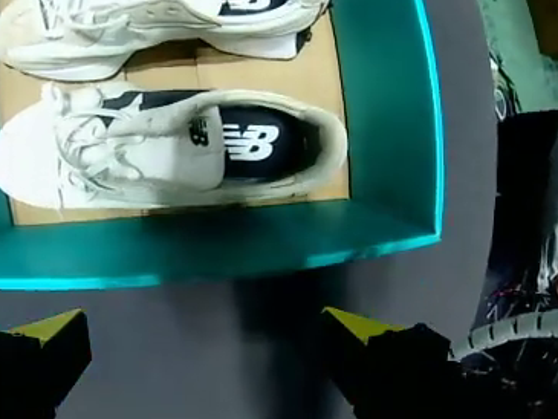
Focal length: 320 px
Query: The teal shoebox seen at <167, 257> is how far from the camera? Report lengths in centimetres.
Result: 19.3 centimetres, roughly.
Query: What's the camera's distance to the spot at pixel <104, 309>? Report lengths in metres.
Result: Its depth is about 0.300 metres.
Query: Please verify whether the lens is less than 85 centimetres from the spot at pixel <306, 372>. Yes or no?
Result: Yes
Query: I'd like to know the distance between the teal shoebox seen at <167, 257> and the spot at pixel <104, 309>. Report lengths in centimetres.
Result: They're about 17.5 centimetres apart.
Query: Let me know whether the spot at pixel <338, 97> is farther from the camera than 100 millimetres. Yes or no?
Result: Yes
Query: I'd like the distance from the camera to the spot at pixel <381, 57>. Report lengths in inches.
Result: Looks like 9.3 inches.
